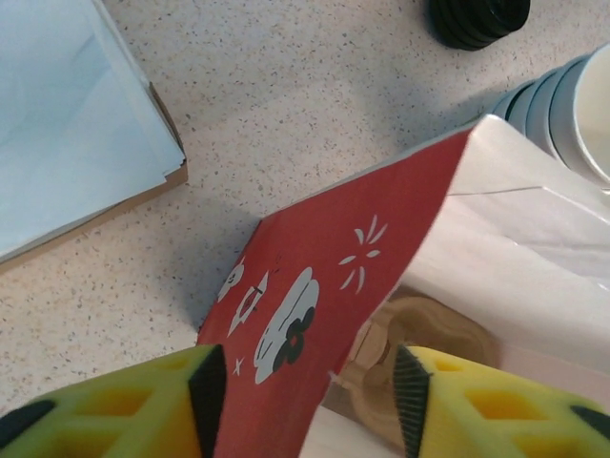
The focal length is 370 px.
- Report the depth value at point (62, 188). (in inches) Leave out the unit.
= 8.8
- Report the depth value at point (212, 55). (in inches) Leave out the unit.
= 12.5
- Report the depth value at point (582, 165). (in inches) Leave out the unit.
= 8.1
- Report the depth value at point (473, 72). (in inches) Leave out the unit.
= 15.6
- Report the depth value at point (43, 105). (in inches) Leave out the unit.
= 8.8
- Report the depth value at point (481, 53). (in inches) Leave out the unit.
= 15.8
